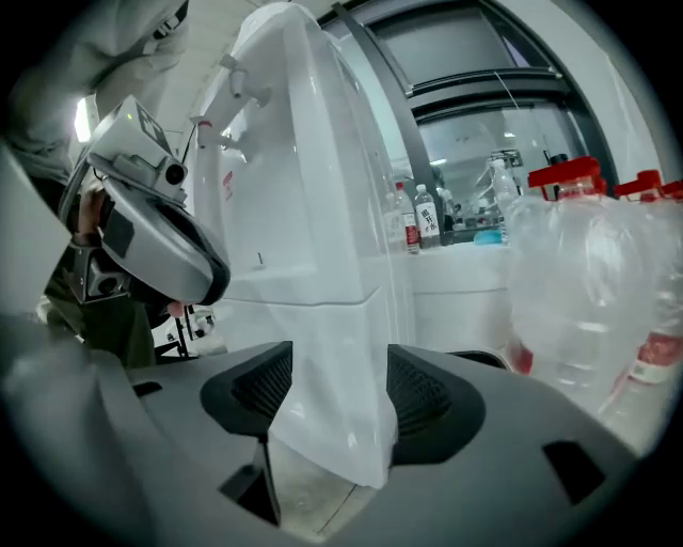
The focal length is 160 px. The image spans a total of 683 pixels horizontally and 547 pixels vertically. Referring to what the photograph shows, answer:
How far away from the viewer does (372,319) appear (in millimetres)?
112

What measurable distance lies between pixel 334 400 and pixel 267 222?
190 mm

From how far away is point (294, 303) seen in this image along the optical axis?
0.397ft

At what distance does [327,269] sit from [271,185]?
4.65 inches

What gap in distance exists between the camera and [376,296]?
122 mm

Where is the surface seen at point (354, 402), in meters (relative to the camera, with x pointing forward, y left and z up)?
(0.113, -0.013, -0.112)

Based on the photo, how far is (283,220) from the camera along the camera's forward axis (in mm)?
149

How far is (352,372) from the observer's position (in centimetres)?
10.8

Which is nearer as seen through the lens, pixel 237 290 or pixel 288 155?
pixel 288 155

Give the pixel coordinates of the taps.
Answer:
(236,82)

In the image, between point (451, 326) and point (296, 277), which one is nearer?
point (296, 277)

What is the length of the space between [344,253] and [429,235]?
1.635ft

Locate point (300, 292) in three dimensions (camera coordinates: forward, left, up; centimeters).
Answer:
(11.5, 2.8, -1.7)

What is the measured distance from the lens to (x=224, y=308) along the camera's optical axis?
0.684ft

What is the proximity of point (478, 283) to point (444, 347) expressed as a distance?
0.582ft

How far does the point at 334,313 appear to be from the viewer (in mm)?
106

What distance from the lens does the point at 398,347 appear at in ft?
0.280

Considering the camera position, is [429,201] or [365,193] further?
[429,201]
